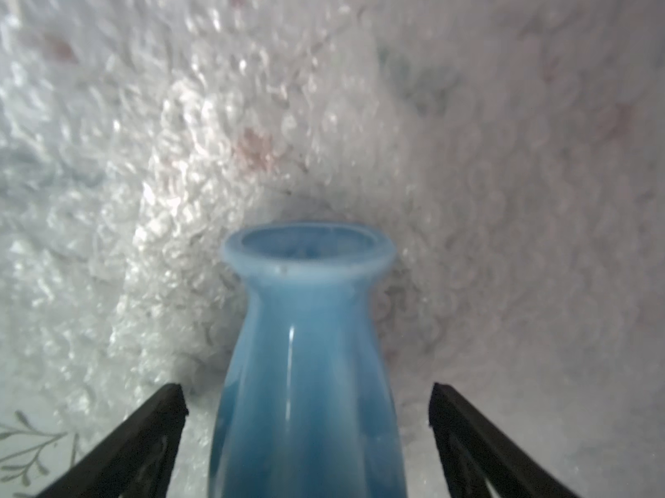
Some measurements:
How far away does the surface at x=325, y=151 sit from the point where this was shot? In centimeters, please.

7.9

